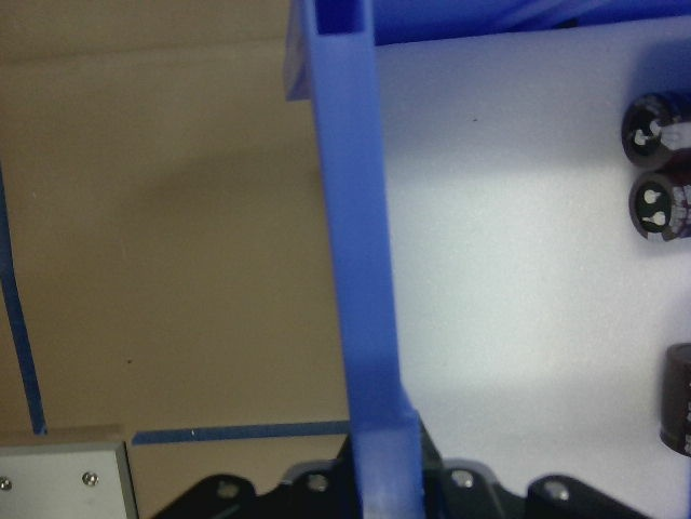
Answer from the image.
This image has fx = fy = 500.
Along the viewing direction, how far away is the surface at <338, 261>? About 10.5 cm
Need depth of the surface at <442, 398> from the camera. About 32.3 cm
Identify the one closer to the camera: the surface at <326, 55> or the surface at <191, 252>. The surface at <326, 55>
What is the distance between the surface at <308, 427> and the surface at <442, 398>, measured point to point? About 9.2 cm
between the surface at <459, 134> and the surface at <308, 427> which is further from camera The surface at <308, 427>
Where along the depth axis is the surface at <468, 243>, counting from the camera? About 29.9 cm
